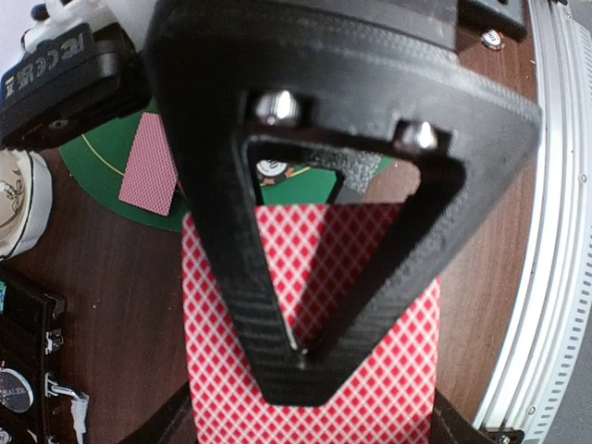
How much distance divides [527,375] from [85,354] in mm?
479

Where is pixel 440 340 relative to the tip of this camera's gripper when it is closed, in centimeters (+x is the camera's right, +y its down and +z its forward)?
(12.7, 4.9, 16.7)

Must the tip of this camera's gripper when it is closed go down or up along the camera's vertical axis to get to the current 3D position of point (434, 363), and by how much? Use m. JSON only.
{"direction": "up", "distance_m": 0.021}

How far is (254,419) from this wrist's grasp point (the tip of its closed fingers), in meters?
0.027

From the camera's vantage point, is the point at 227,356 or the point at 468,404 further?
the point at 468,404

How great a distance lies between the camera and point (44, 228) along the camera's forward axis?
0.872 ft

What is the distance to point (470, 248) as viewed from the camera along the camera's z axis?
0.264 m

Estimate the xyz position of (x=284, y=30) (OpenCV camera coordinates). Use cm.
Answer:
(-0.2, -2.5, 3.3)

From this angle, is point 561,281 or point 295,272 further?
point 561,281

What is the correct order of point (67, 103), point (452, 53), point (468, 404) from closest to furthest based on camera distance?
1. point (452, 53)
2. point (67, 103)
3. point (468, 404)

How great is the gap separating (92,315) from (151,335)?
0.243ft

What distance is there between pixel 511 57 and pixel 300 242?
1.261ft

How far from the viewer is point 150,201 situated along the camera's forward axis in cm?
25.9

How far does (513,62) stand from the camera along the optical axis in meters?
0.274

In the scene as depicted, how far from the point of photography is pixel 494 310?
0.855 feet

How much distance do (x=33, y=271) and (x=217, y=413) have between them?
0.350 metres

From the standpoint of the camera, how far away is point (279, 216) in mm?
71

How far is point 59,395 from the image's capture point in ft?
0.838

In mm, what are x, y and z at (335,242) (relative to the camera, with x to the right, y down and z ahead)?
(7, 3, 71)

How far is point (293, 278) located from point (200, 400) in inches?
1.64

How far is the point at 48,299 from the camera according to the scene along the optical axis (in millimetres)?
239

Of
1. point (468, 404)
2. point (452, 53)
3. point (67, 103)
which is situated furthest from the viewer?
point (468, 404)

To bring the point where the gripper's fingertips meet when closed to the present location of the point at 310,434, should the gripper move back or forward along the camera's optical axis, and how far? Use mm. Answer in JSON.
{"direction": "back", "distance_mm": 25}

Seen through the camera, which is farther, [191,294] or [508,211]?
[508,211]

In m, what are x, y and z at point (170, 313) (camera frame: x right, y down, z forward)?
(-0.123, 0.075, 0.262)

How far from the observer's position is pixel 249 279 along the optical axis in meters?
0.052

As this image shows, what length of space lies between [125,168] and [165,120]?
11.08 inches
